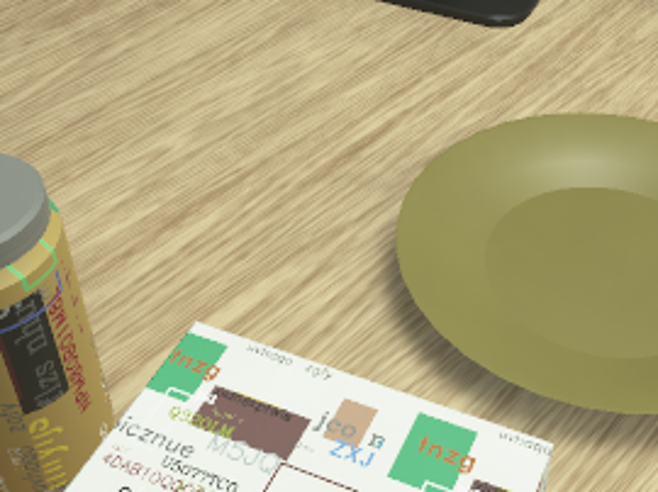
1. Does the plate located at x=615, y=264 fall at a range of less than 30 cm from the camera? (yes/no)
No.
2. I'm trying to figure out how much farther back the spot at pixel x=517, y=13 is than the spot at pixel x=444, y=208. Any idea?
16.2 cm.
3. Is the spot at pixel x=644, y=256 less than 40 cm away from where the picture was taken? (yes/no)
No.
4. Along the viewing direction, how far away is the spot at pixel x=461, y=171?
60.3 cm.
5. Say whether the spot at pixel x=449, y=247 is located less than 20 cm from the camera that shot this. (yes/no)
No.
